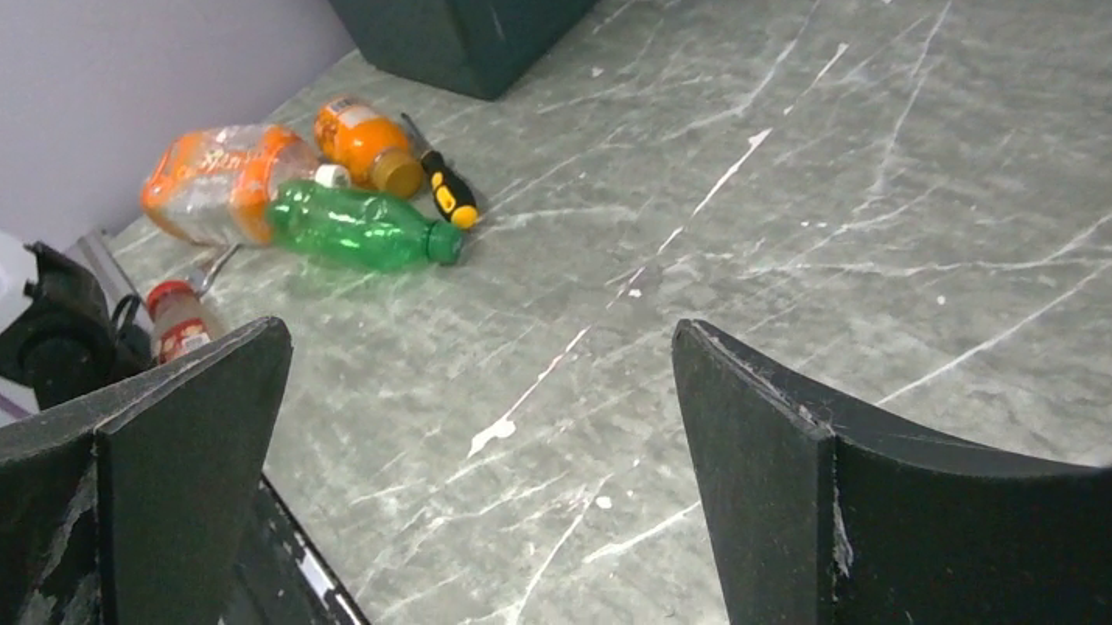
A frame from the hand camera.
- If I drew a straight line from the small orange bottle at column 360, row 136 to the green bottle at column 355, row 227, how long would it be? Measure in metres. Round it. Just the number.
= 0.10
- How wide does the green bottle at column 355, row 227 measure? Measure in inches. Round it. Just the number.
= 2
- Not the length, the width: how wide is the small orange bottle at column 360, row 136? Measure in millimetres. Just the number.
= 57
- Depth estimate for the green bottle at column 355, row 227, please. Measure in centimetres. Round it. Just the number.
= 53
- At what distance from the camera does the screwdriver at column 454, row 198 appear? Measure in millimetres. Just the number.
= 533
